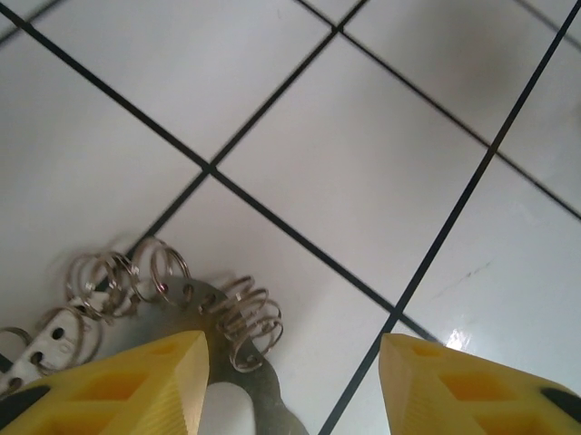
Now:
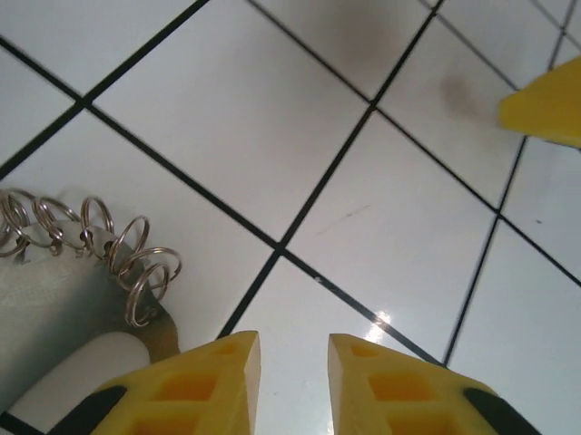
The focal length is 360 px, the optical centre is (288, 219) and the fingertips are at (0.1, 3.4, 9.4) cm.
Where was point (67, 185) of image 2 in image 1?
[195, 254]
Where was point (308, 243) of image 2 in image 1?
[425, 307]
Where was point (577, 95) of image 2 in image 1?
out of view
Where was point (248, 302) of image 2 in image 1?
[365, 371]
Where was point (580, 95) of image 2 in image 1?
out of view
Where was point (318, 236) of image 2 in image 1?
[436, 298]
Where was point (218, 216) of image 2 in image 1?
[335, 279]
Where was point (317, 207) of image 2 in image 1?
[434, 267]
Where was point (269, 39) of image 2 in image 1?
[379, 87]
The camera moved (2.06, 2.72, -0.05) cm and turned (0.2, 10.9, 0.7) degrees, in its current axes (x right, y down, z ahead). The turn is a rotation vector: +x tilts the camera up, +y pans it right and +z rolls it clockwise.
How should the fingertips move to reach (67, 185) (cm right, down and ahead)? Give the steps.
Same point in image 1: (195, 254)
Lens distortion: small
Corrected for the turn = (195, 254) rotated by (-0.2, -10.9, -0.7) degrees = (118, 259)
Shift in y = 259 - 185 = 74 px
Pixels from centre = 259 - 219 = 40 px
Depth = (focal length · move down - pixels from centre · move ahead) / shift = (360 · 2.72 - 40 · (-0.05)) / 74 = (979.2 - (-2)) / 74 = 981.2 / 74 = 13.3 cm
Right of the camera = (x - centre x) · depth / focal length = (67 - 288) · 13.3 / 360 = -8.2 cm
Down from the camera = (y - centre y) · depth / focal length = (185 - 219) · 13.3 / 360 = -1.3 cm
From the fingertips = (right, down, depth) - fingertips = (-8.2, -1.3, 13.3) - (0.1, 3.4, 9.4) = (-8.3, -4.7, 3.9) cm
If I closed now, would that point be between the fingertips? no
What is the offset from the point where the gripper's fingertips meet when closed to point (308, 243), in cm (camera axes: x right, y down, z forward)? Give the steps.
Same point in image 1: (425, 307)
Lens distortion: small
Corrected for the turn = (425, 307) rotated by (-0.2, -10.9, -0.7) degrees = (352, 303)
Shift in y = 303 - 243 = 60 px
Pixels from centre = 303 - 219 = 84 px
Depth = (focal length · move down - pixels from centre · move ahead) / shift = (360 · 2.72 - 84 · (-0.05)) / 60 = (979.2 - (-4.2)) / 60 = 983.4 / 60 = 16.4 cm
Right of the camera = (x - centre x) · depth / focal length = (308 - 288) · 16.4 / 360 = 0.9 cm
Down from the camera = (y - centre y) · depth / focal length = (243 - 219) · 16.4 / 360 = 1.1 cm
From the fingertips = (right, down, depth) - fingertips = (0.9, 1.1, 16.4) - (0.1, 3.4, 9.4) = (0.8, -2.3, 7.0) cm
If I closed now, would that point be between the fingertips? no
